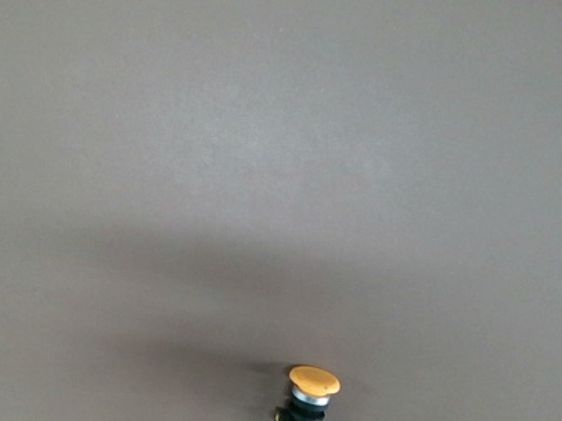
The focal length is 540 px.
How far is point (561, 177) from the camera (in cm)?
38.7
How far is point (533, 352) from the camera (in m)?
0.41
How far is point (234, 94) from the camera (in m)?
0.40
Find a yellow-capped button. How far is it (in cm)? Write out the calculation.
Pixel: (312, 381)
Opposite edges: (289, 372), (337, 391)
Apparent size = sqrt((337 - 289)^2 + (391 - 372)^2) = 52 px
Real size ≈ 3.8 cm
Depth = focal length * real size / apparent size = 540 * 3.8 / 52 = 39.5 cm
